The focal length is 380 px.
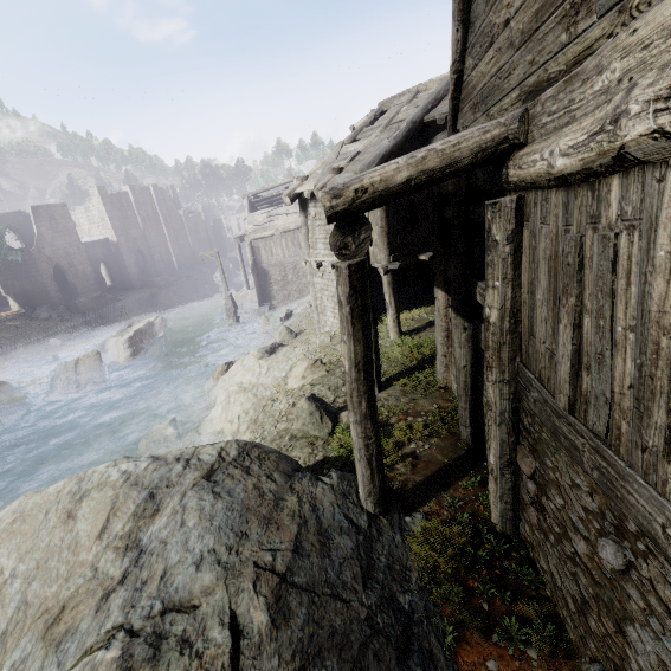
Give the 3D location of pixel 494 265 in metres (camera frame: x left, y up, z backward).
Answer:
(-1.93, 0.86, -4.59)

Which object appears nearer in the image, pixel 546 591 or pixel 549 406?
pixel 549 406

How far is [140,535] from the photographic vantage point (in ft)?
15.9

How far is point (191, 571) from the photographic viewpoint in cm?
446

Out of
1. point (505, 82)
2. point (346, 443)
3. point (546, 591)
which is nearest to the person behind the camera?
point (505, 82)

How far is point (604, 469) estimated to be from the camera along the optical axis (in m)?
3.06

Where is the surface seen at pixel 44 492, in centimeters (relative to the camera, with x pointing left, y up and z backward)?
(432, -233, -566)

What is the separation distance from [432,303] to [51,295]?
131 ft

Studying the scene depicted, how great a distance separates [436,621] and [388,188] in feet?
17.2

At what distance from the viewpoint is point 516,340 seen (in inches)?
185

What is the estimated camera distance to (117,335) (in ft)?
90.1

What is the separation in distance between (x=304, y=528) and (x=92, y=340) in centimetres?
3396

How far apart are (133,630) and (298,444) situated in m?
5.34

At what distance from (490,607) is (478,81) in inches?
274

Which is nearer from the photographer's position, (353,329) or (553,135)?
(553,135)

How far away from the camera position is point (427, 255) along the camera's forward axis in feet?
44.3

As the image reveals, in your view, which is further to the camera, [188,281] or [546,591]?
[188,281]

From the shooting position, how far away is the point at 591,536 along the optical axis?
3505mm

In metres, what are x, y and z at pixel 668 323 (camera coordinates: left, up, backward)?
(-1.82, 0.07, -2.06)

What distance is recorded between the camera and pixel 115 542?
473cm

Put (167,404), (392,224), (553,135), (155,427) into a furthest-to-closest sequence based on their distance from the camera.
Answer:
1. (167,404)
2. (155,427)
3. (392,224)
4. (553,135)

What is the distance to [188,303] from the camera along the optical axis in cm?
4198

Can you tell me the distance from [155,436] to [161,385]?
7351 millimetres
